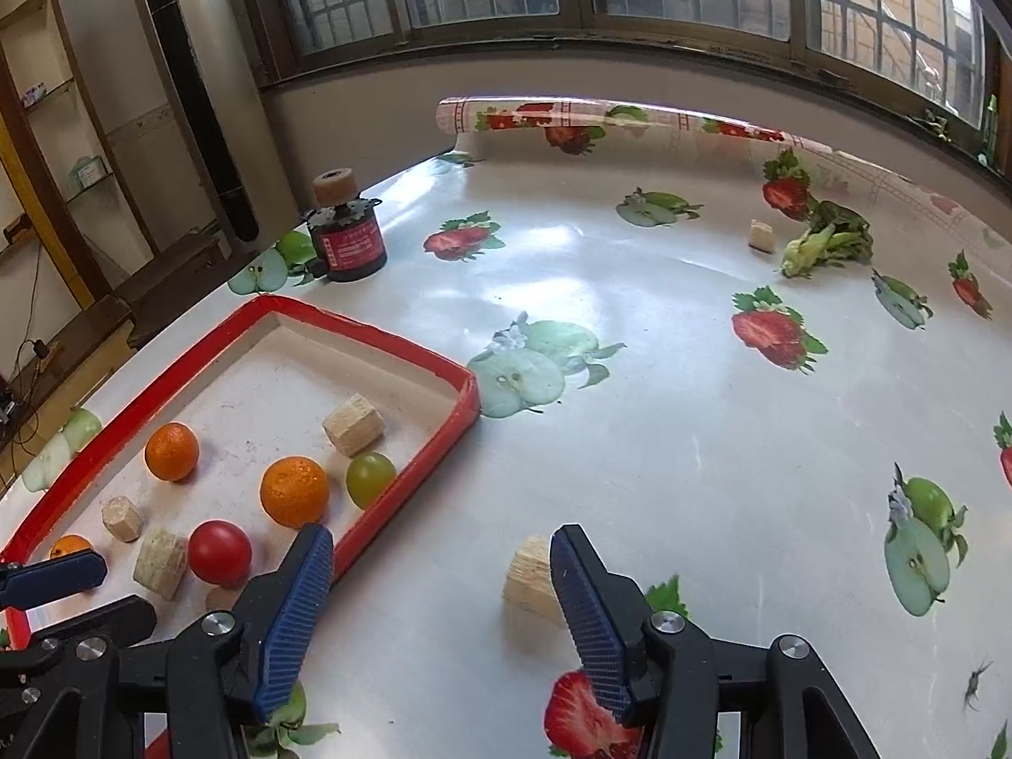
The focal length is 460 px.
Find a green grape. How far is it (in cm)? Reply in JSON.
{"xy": [369, 477], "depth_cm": 20.7}
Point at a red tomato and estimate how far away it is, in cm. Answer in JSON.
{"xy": [219, 552], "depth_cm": 19.0}
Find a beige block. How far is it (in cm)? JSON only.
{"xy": [533, 578], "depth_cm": 16.3}
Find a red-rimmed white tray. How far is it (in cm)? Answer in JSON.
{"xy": [258, 397], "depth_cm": 29.0}
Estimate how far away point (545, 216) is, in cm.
39.4
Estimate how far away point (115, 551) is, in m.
0.23
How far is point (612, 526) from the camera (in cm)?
19.3
